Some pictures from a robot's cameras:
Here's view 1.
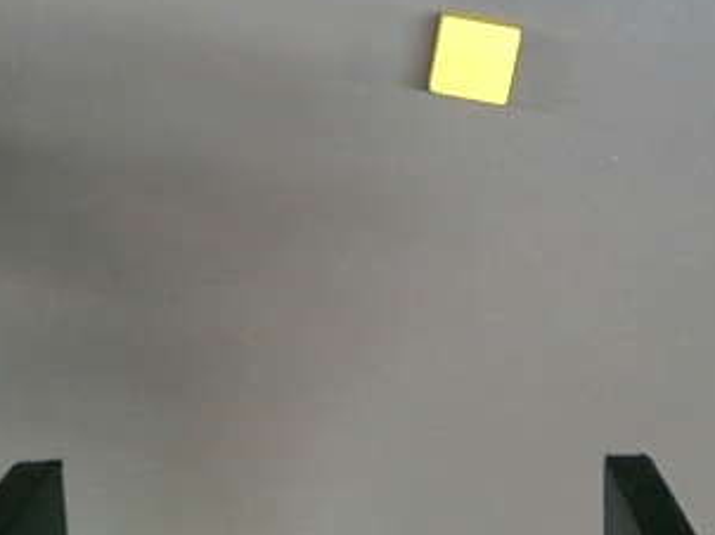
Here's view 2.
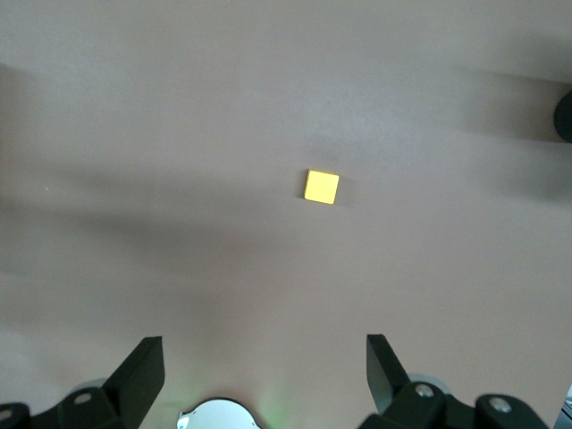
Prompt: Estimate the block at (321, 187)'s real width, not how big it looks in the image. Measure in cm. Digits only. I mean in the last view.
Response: 5.4

